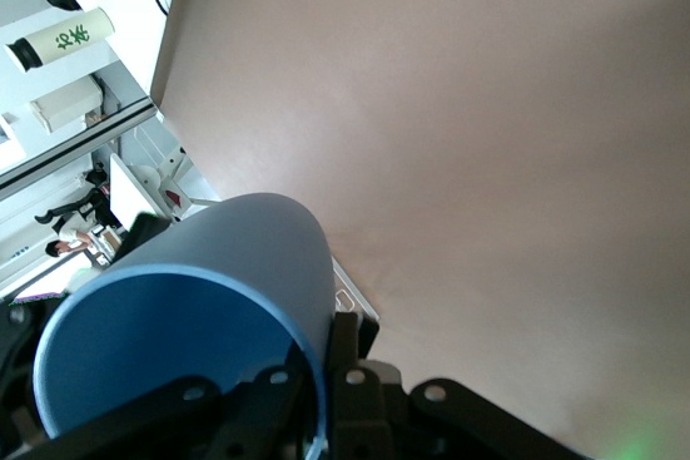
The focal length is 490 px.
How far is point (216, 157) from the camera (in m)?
1.139
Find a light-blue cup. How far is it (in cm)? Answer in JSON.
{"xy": [212, 300], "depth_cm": 19.8}
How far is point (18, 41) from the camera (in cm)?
103.6
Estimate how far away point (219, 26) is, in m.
0.761
